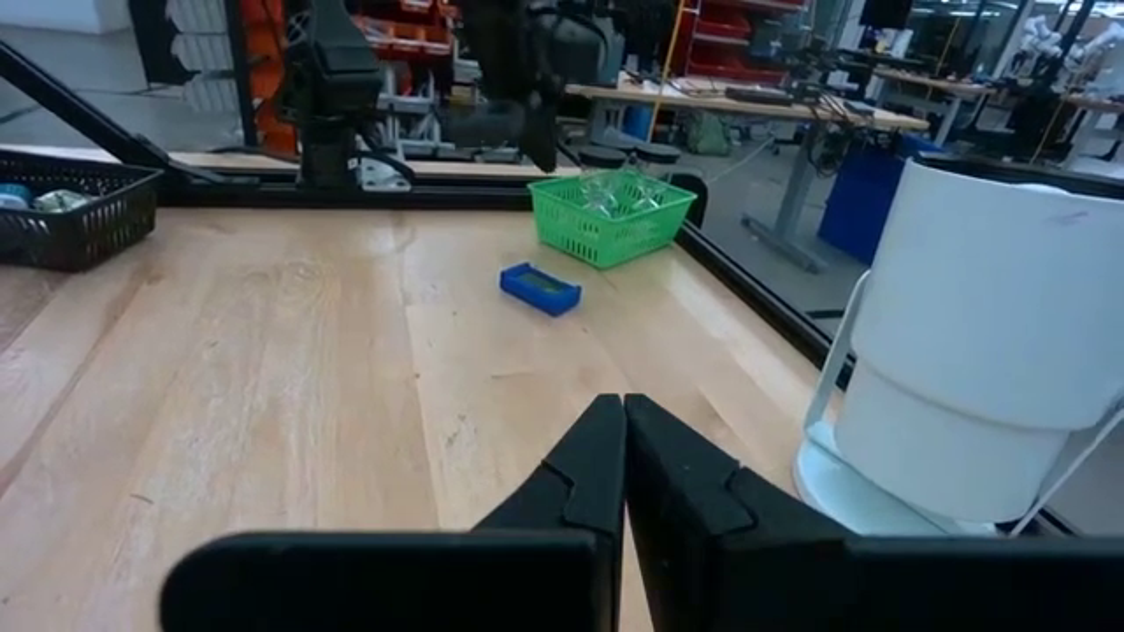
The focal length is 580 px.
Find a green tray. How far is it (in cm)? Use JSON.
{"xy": [603, 239], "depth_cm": 53.2}
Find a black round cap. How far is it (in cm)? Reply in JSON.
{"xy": [599, 157], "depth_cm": 62.4}
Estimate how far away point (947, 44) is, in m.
4.333
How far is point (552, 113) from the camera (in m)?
0.484
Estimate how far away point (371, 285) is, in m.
0.469
